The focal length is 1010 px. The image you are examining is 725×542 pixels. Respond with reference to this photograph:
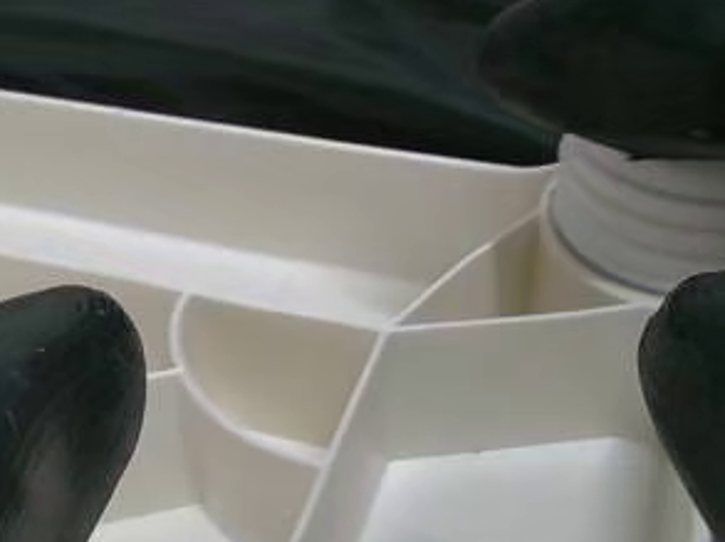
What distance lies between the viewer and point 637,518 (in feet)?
0.530

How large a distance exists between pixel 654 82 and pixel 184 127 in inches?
4.30

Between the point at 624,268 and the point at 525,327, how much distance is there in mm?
20

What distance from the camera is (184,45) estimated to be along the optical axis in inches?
11.78

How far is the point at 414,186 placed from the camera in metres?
0.218

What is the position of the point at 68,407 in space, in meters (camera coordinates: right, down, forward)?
(-0.024, 0.011, 0.080)

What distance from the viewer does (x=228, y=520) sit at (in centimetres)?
17.2

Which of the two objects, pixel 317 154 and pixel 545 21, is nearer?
pixel 545 21

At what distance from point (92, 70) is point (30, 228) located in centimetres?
7.9

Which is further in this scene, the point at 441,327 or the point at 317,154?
the point at 317,154

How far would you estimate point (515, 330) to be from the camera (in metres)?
0.175

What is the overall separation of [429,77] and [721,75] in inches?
5.97

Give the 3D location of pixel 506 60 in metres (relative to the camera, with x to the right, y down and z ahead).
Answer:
(0.023, -0.034, 0.164)

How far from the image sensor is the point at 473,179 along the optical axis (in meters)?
0.213

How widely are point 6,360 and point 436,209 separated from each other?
148 millimetres

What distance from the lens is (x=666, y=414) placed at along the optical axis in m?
0.099

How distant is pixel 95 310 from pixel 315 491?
7.2 centimetres

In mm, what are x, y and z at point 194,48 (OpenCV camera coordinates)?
(-50, -67, 298)

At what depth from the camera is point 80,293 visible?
3.80 inches

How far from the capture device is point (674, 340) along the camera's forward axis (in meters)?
0.098
